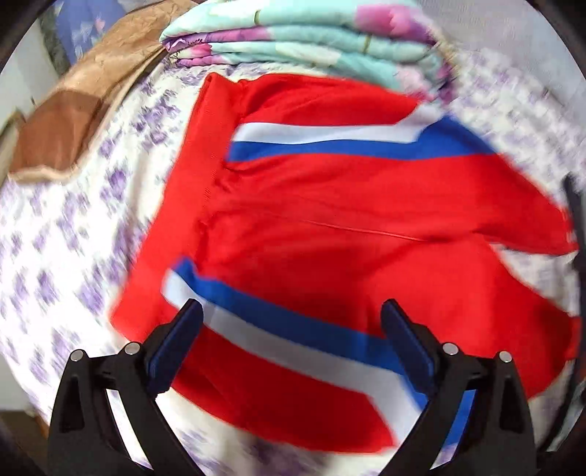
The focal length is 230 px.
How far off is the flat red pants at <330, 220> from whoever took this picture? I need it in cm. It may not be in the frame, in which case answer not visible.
16.3 centimeters
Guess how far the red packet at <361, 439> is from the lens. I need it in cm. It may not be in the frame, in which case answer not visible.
not visible
